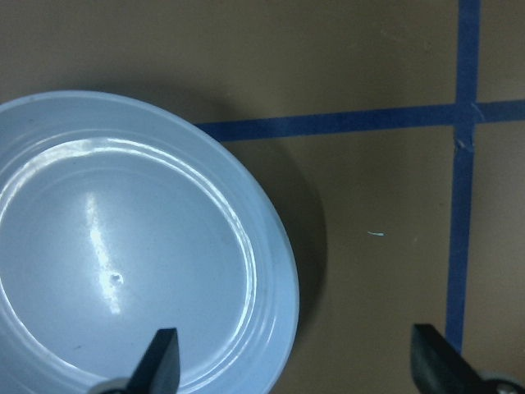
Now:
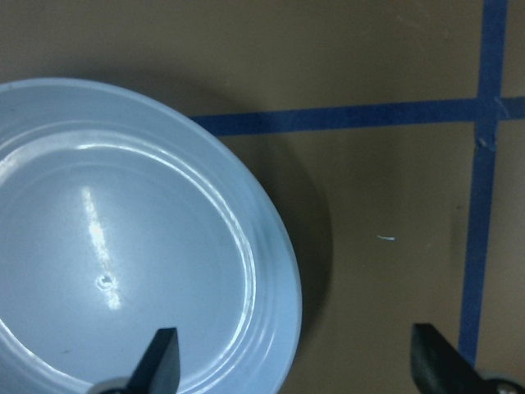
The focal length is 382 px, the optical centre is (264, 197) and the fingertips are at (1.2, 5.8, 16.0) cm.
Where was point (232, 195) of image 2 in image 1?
[234, 196]
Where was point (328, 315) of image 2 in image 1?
[324, 307]
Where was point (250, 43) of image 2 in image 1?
[248, 56]
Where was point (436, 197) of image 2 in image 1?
[421, 195]
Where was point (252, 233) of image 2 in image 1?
[252, 231]
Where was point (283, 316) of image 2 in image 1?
[281, 308]
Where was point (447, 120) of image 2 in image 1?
[428, 124]
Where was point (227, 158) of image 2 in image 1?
[230, 161]
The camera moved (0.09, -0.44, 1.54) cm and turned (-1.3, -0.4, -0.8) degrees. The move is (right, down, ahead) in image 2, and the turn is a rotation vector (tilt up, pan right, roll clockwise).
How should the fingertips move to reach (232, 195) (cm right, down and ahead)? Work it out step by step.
In image 1: (234, 196)
Lens distortion: small
Without the rotation = (234, 196) rotated by (1.3, 0.4, 0.8) degrees = (237, 187)
Parallax in y = 187 - 195 = -8 px, too small to triangulate
Depth by eye: about 17.6 cm
Right of the camera = (x - centre x) * depth / focal length = (232 - 264) * 17.6 / 382 = -1.5 cm
Down from the camera = (y - centre y) * depth / focal length = (195 - 197) * 17.6 / 382 = -0.1 cm
Offset = (right, down, depth) - fingertips = (-1.5, -0.1, 17.6) - (1.2, 5.8, 16.0) = (-2.7, -5.9, 1.6) cm
Between the fingers? no
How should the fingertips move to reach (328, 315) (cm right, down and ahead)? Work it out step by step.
In image 1: (324, 307)
Lens distortion: small
Without the rotation = (324, 307) rotated by (1.3, 0.4, 0.8) degrees = (325, 299)
Parallax in y = 299 - 315 = -16 px
Pixels from centre = 299 - 197 = 102 px
Depth = (focal length * move down - pixels from centre * move ahead) / parallax = (382 * (-0.44) - 102 * 1.54) / (-16) = (-168.08 - 157.08) / (-16) = -325.16 / (-16) = 20.3 cm
Right of the camera = (x - centre x) * depth / focal length = (328 - 264) * 20.3 / 382 = 3.4 cm
Down from the camera = (y - centre y) * depth / focal length = (315 - 197) * 20.3 / 382 = 6.3 cm
Offset = (right, down, depth) - fingertips = (3.4, 6.3, 20.3) - (1.2, 5.8, 16.0) = (2.2, 0.5, 4.3) cm
Between the fingers? no
